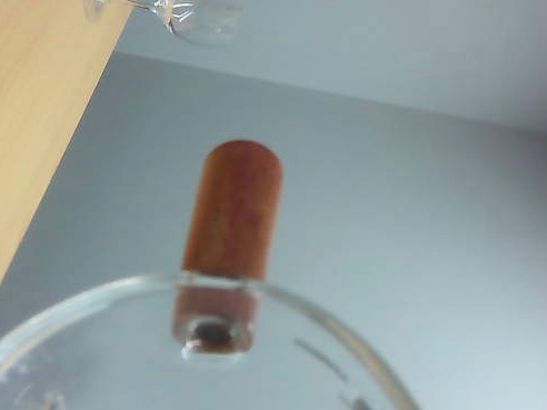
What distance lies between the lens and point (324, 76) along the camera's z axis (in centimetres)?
239.9

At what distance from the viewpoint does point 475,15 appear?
205.4 cm

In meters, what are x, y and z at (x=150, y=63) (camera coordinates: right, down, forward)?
(-0.595, -0.683, 2.443)

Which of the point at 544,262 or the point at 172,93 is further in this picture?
the point at 172,93

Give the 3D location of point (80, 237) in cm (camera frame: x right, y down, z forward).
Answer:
(-72.0, 12.0, 186.9)

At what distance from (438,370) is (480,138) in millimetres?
1172

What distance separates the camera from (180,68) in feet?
8.037

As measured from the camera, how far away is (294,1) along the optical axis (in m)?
2.117

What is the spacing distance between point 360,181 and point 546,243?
0.778m

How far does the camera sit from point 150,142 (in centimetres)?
216.4

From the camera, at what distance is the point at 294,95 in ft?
7.973

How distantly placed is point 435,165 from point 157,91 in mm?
1307

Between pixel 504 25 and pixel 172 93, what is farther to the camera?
pixel 172 93

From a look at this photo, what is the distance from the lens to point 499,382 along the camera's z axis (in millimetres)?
1720

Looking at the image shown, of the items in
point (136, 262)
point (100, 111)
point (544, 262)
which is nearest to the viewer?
point (136, 262)

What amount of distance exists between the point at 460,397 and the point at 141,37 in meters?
2.002

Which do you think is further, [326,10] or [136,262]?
[326,10]

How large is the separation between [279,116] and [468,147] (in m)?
0.879

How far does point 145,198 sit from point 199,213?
1961mm

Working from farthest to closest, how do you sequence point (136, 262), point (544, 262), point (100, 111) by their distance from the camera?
point (100, 111)
point (544, 262)
point (136, 262)

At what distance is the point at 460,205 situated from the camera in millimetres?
2156

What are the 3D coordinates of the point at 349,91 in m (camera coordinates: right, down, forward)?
(0.365, -0.545, 2.449)

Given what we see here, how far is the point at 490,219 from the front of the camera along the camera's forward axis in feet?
6.986
